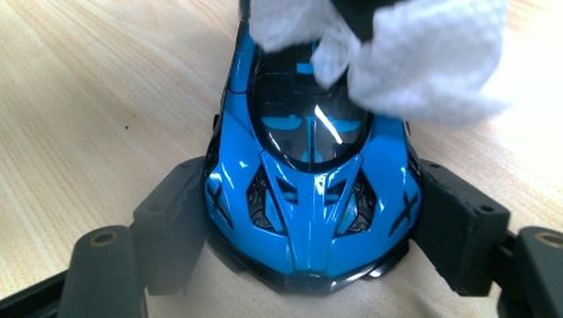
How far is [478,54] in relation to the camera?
0.244 ft

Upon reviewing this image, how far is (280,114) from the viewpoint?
0.086 m

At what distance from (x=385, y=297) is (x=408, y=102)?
61 millimetres

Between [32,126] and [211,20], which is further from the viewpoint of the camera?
[211,20]

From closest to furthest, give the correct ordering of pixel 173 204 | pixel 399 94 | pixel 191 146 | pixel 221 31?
pixel 173 204 → pixel 399 94 → pixel 191 146 → pixel 221 31

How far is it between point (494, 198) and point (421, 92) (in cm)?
5.9

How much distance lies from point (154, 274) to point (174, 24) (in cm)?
14.5

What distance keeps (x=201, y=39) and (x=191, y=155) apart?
0.074 meters

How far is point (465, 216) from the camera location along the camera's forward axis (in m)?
0.061

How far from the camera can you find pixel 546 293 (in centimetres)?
4.5

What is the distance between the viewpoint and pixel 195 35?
157mm

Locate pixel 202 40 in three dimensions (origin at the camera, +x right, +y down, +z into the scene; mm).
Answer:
(-42, -64, 155)

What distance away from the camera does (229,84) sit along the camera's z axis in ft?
0.313

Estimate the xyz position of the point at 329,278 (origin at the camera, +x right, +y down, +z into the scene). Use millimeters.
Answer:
(12, 30, 72)

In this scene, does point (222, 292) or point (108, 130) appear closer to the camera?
point (222, 292)

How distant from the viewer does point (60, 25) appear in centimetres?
16.2

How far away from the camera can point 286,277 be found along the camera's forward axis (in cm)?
7.3

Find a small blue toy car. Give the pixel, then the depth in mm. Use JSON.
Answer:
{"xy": [310, 179], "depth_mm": 79}
